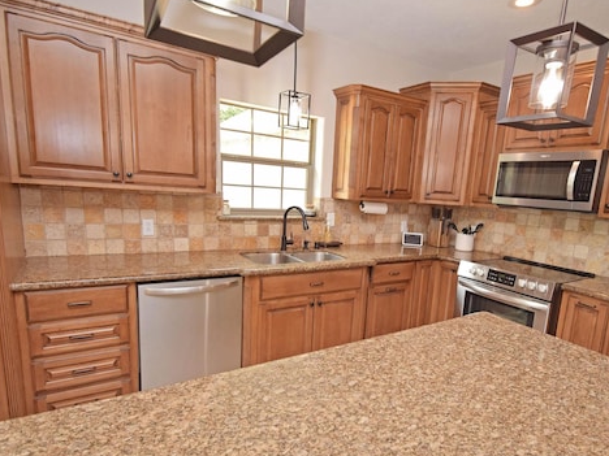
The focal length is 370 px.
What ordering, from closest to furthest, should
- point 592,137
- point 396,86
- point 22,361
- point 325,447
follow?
1. point 325,447
2. point 22,361
3. point 592,137
4. point 396,86

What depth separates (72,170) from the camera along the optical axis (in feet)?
6.78

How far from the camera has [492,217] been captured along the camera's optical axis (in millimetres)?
3213

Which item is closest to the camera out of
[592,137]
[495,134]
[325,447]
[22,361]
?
[325,447]

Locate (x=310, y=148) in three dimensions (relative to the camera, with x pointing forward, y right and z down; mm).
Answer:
(3187, 65, -680)

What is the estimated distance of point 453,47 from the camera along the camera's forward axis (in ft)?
9.86

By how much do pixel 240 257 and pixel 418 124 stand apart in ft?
6.20

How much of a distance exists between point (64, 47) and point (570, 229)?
135 inches

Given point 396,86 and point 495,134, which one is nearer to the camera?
point 495,134

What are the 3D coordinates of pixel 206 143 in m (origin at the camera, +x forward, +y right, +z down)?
(2.33, -0.59, -0.51)

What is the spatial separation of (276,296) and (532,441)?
1.79 metres

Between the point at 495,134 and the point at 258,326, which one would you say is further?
the point at 495,134

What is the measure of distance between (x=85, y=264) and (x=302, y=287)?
126 cm

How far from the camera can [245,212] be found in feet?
9.72

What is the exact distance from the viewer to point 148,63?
2.15 metres

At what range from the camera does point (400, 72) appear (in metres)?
3.38

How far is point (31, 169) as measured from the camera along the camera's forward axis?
6.54 ft

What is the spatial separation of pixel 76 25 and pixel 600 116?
302 centimetres

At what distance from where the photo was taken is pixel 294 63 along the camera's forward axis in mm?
2863

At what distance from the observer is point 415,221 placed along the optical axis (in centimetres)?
362

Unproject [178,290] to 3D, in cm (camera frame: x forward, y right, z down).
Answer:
(206, -68, 35)

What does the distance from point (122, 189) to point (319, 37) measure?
1.90 metres

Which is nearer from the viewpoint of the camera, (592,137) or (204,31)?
(204,31)
